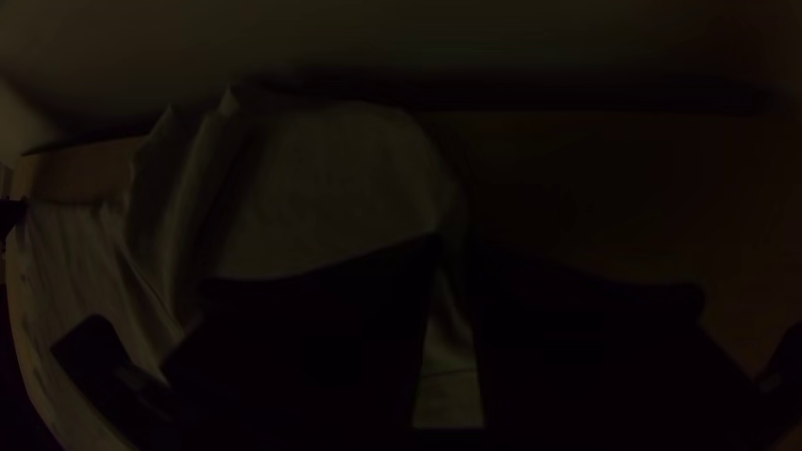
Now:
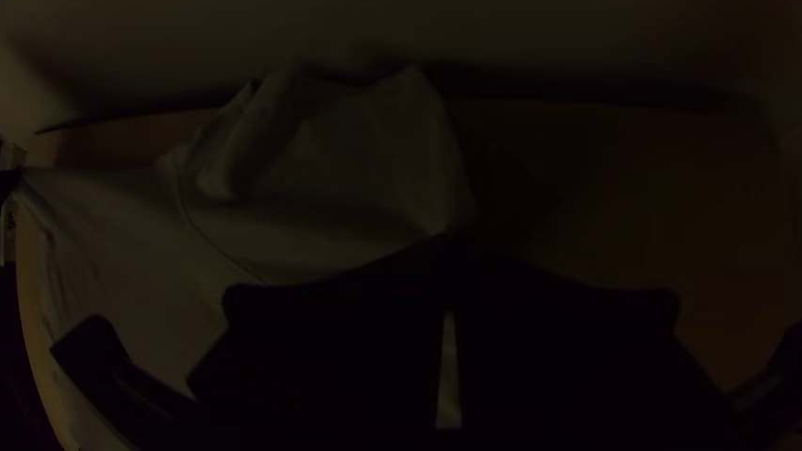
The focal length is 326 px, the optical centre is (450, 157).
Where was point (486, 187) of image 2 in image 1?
[550, 242]
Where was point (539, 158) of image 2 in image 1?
[618, 193]
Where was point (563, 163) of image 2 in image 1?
[648, 197]
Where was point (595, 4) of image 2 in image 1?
out of view
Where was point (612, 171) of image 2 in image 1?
[702, 202]
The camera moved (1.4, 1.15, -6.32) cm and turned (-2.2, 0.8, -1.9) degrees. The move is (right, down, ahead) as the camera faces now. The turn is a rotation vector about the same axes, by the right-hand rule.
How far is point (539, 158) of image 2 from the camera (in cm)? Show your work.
In image 1: (618, 193)
Lens distortion: too large to triangulate
Depth ≈ 18.1 cm
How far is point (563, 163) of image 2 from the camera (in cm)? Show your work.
In image 1: (648, 197)
Lens distortion: too large to triangulate
Depth ≈ 18.0 cm
